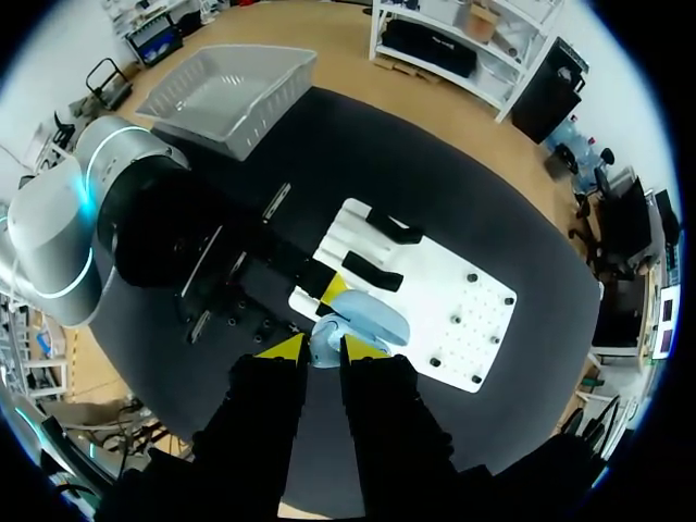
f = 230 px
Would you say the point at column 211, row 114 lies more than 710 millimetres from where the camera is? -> no
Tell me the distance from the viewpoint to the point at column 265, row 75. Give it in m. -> 0.357
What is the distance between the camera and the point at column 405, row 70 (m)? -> 1.307
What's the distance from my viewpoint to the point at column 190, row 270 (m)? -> 0.124
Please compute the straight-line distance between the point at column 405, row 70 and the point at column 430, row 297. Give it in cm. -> 187.1
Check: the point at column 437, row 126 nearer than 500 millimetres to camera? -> no
